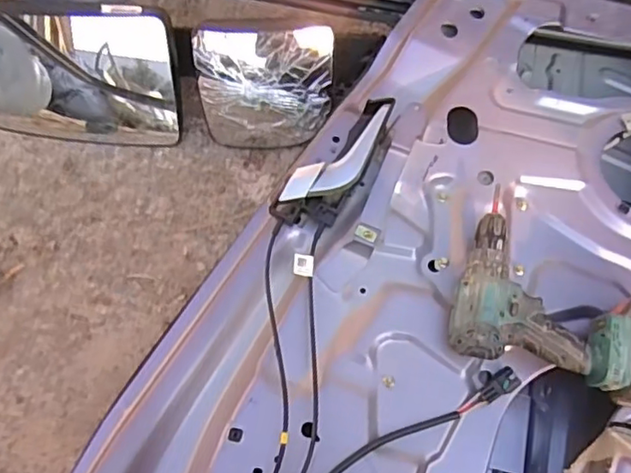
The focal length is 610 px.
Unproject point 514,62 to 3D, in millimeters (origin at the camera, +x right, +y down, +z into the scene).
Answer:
(267, -231, 810)

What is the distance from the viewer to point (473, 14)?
851 millimetres

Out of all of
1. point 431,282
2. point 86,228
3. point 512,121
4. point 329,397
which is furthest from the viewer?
point 86,228

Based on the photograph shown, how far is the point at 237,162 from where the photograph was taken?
100.0 centimetres

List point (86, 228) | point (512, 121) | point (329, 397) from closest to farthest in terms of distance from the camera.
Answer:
point (329, 397) < point (512, 121) < point (86, 228)

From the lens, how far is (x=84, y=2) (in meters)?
1.151

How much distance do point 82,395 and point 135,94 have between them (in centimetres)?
87.5

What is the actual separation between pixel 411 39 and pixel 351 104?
0.120 meters

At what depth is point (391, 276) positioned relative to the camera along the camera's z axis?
2.293 ft

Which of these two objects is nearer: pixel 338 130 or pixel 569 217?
pixel 569 217

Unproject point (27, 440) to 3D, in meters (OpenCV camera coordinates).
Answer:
(-0.376, 0.270, 0.808)

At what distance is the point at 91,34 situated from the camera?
4.635ft

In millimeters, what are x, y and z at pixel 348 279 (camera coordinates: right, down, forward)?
(39, 50, 692)

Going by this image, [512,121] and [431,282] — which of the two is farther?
[512,121]

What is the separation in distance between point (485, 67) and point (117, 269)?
596 mm

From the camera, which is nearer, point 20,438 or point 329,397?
point 329,397

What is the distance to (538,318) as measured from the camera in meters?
0.624

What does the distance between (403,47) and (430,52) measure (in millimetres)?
37

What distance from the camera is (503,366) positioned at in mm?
655

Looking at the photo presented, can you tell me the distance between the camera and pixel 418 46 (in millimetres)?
832

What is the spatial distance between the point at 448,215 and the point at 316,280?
18.0 centimetres

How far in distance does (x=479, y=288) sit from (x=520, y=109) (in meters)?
0.282

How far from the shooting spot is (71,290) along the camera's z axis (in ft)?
2.982
